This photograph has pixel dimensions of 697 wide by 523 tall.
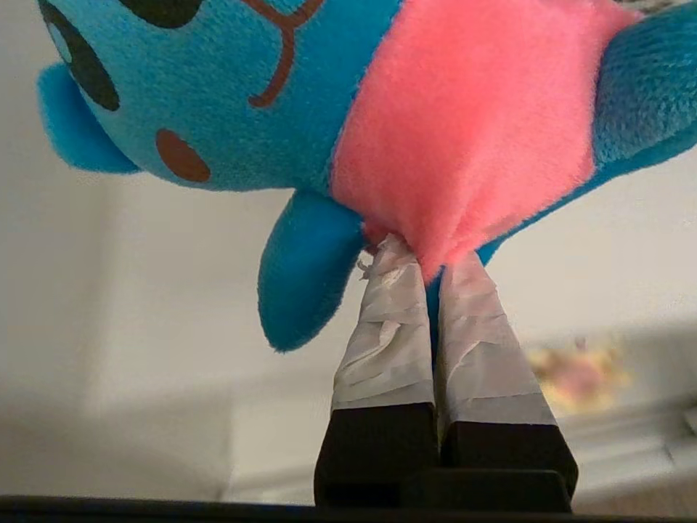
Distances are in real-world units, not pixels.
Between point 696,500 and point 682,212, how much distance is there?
0.635m

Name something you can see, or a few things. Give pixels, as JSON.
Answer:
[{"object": "blue plush toy", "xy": [466, 123]}]

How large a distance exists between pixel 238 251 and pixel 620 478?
68.2 centimetres

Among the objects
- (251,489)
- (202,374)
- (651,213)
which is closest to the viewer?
(202,374)

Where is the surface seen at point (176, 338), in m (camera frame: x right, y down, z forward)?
(-0.102, 0.045, 0.287)

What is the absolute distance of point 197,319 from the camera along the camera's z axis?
0.962ft

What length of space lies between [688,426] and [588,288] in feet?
1.958

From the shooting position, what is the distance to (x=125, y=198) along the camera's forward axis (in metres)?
0.291

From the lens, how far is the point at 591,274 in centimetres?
32.3

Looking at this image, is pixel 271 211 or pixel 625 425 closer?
pixel 271 211

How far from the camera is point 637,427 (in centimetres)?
70.7

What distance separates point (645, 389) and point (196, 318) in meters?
0.739

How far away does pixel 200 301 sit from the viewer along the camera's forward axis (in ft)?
0.982

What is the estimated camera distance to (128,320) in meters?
0.287

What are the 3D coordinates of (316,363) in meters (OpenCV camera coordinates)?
(-0.019, 0.061, 0.283)

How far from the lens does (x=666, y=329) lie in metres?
0.306

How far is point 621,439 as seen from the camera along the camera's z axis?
0.699m

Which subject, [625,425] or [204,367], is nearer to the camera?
[204,367]
